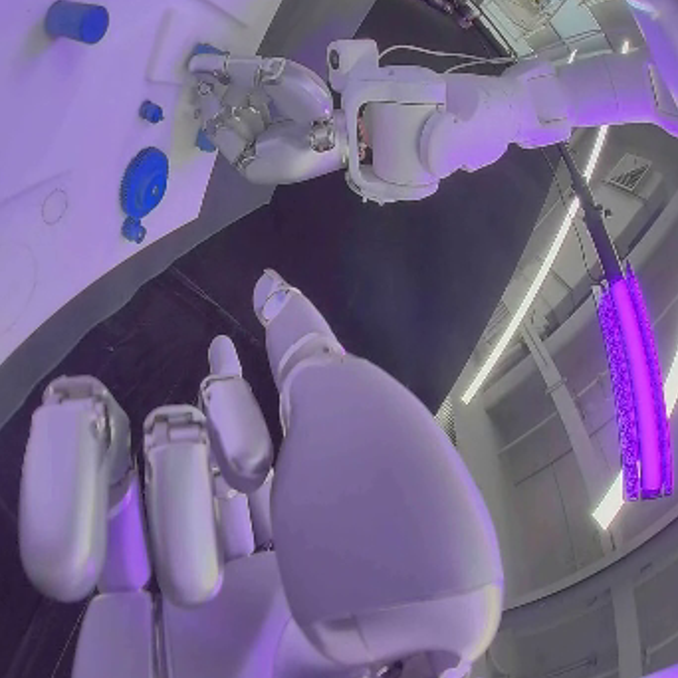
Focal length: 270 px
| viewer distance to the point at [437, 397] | 131.8 cm |
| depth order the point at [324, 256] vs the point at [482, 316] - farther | the point at [482, 316] |
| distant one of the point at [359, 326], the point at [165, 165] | the point at [359, 326] |
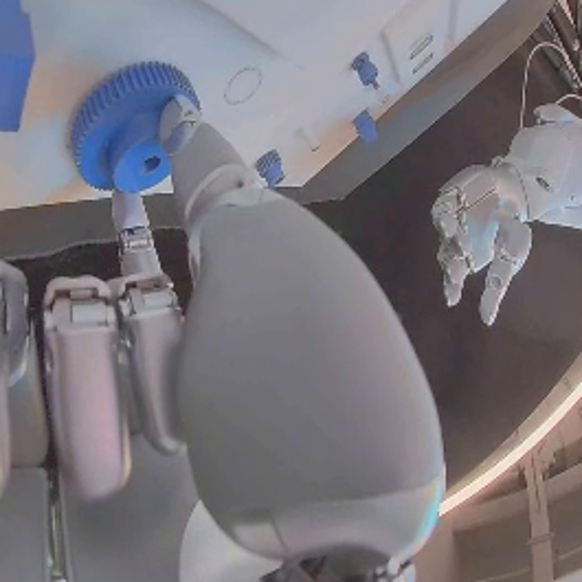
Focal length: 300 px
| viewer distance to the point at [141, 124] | 9.1 cm |
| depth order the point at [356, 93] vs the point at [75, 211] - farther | the point at [356, 93] |
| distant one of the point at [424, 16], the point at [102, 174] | the point at [424, 16] |
